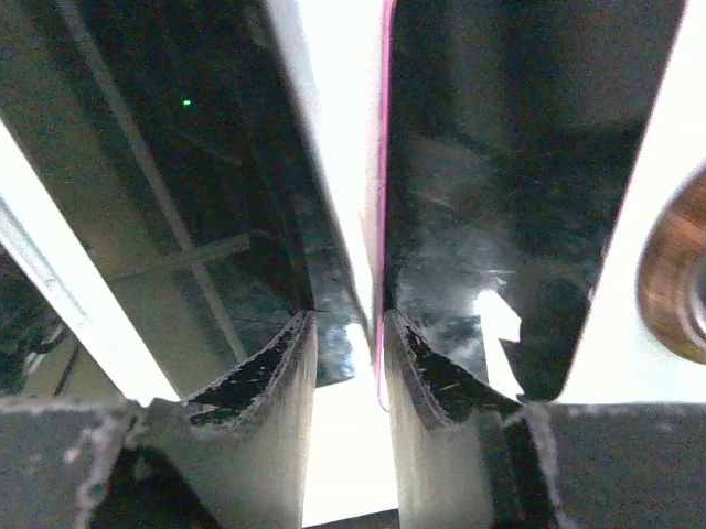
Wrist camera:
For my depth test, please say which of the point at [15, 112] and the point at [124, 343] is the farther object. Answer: The point at [124, 343]
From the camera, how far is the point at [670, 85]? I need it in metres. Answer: About 0.13 m
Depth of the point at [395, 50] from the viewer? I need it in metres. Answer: About 0.11 m
